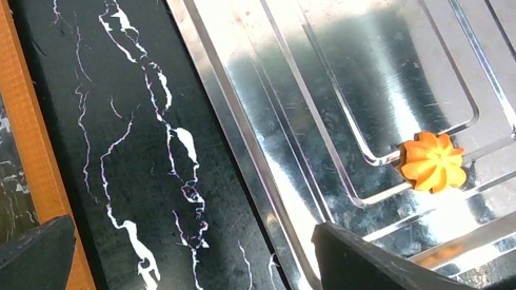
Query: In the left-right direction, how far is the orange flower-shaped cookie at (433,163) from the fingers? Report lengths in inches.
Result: Right by 6.1 in.
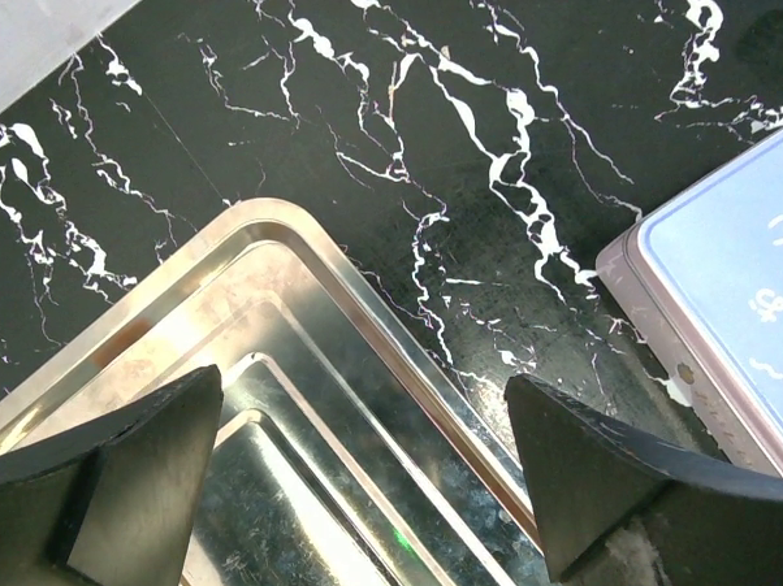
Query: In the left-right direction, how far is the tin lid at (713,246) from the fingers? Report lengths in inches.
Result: Right by 5.5 in.
